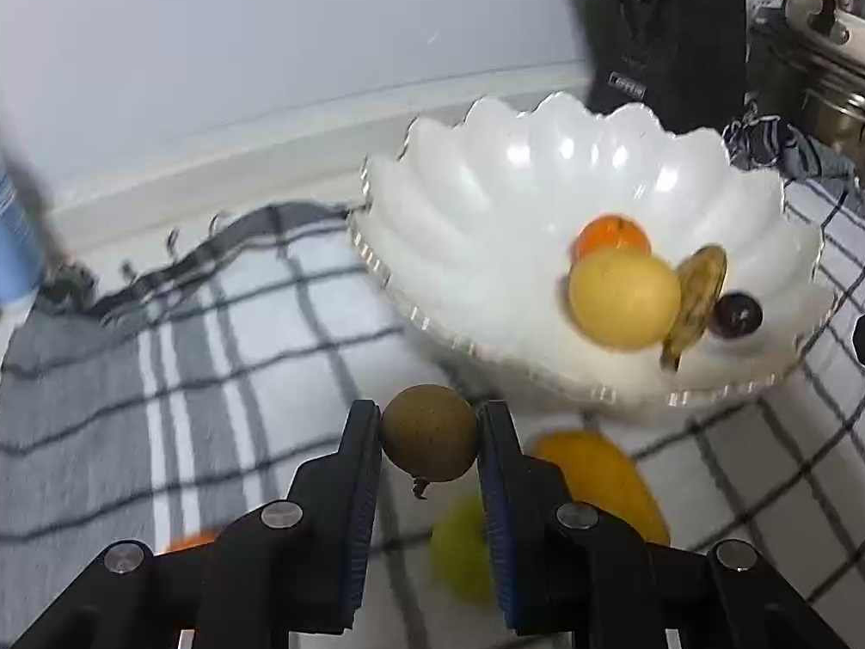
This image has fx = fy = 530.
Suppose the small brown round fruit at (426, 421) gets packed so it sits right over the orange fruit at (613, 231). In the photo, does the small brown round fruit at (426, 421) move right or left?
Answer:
right
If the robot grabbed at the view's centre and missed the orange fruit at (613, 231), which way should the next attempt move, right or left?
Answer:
right
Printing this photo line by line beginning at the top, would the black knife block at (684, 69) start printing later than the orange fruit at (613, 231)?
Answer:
no
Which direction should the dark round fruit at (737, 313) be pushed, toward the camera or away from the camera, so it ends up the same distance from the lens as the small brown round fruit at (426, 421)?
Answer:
toward the camera
